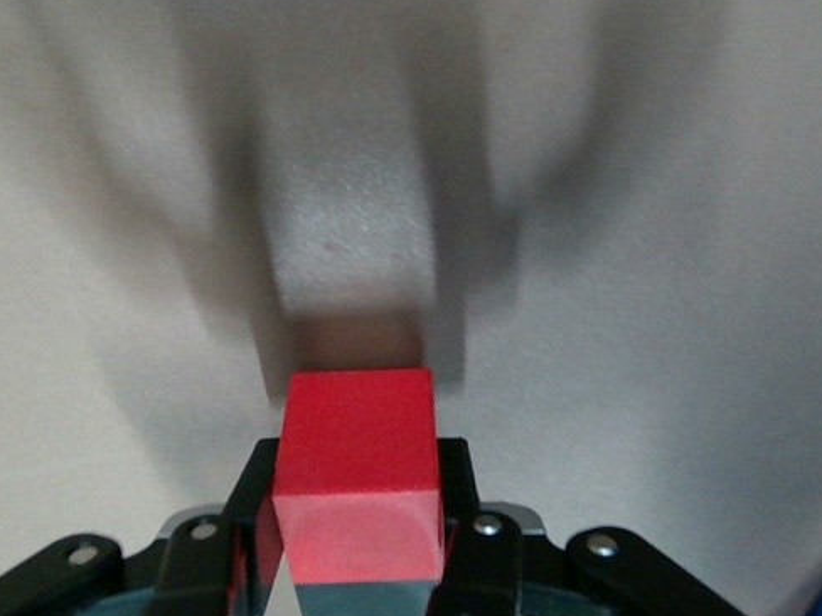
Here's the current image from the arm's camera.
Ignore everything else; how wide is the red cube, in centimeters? roughly 3.4 cm
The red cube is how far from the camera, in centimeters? 13.2 cm, roughly.
